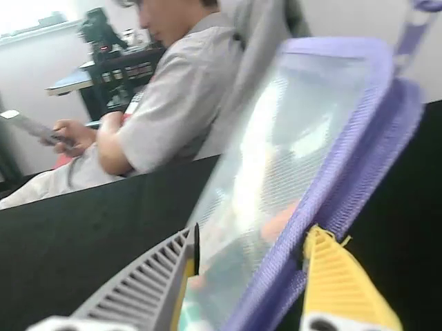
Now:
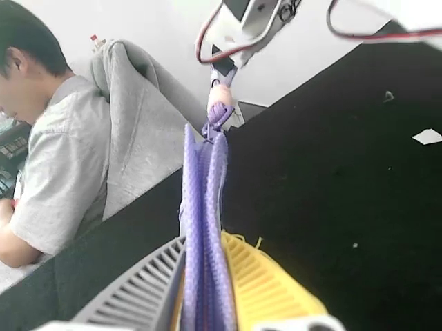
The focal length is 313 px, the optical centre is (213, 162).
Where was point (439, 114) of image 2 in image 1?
out of view
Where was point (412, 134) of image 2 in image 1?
out of view
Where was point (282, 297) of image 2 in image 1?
on the gripper
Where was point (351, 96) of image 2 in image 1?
out of view
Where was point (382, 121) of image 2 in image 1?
out of view
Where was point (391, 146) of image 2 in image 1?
out of view
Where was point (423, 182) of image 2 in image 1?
out of view
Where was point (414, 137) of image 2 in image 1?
out of view
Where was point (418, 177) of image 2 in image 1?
out of view
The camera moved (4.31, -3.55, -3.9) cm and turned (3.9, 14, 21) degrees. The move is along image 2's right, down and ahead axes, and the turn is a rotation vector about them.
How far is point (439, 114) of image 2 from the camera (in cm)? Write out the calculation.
Same point in image 1: out of view, so can't triangulate
Depth by eye ~ 38.3 cm
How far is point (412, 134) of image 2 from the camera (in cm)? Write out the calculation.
Same point in image 1: out of view, so can't triangulate
Depth by eye ~ 37.6 cm
